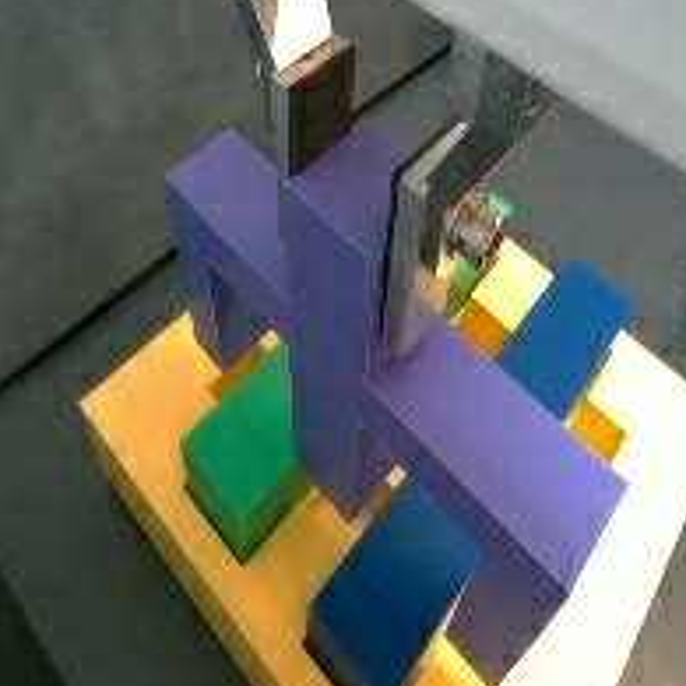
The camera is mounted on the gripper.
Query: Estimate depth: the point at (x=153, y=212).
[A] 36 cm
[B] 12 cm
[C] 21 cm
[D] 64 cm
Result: A
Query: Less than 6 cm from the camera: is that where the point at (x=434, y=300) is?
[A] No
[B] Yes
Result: A
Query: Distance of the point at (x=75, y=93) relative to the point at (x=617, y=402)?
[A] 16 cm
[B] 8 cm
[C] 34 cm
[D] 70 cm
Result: C
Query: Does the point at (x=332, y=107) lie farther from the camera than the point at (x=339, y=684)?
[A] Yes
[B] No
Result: B
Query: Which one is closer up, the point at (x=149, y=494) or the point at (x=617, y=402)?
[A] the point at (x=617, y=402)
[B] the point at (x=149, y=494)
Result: B
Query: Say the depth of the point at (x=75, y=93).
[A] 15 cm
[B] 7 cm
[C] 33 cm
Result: C
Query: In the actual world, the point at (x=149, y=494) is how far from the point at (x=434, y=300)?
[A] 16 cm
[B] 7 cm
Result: A
